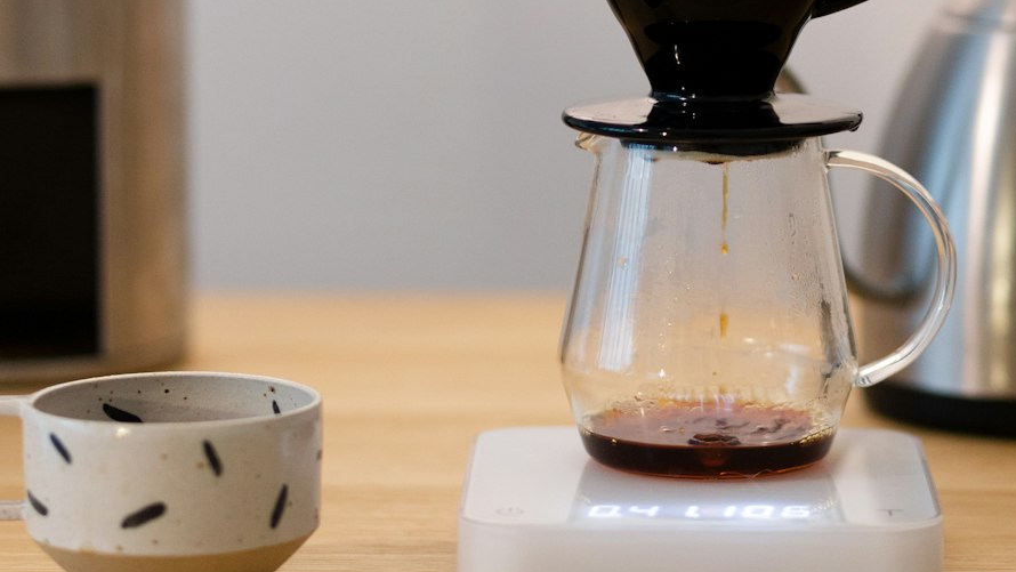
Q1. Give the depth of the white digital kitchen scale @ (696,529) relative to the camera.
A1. approx. 104.6 centimeters

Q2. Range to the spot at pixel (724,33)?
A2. approx. 108.3 centimeters

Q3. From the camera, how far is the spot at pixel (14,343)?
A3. approx. 135.3 centimeters

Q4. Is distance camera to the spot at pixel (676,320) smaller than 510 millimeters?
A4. no

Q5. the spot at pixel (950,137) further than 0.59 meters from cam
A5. yes

